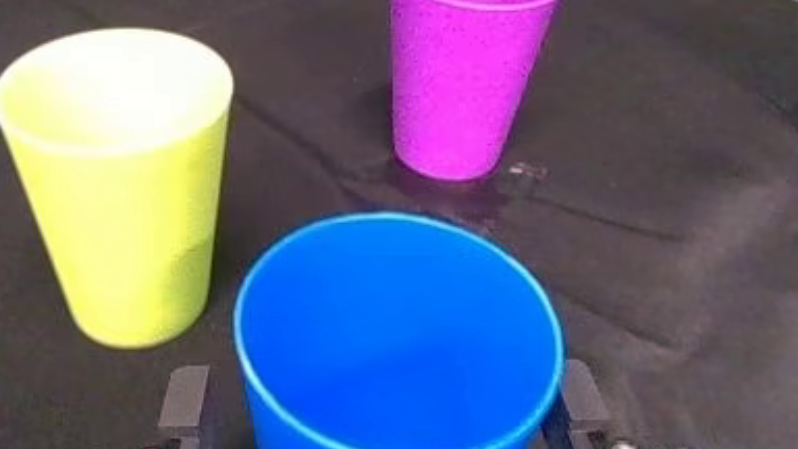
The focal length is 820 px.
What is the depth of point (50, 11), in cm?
43.1
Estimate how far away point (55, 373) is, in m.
0.243
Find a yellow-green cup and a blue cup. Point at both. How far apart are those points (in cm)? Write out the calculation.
Yellow-green cup: at (109, 115), depth ≈ 24.9 cm
Blue cup: at (400, 350), depth ≈ 19.0 cm
Offset in the image plane ≈ 10.1 cm
Depth offset = 24.9 - 19.0 = 5.9 cm
Total distance = √(offset in the image plane² + depth offset²) = √(10.1² + 5.9²) = 11.7 cm
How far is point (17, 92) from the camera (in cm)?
22.2
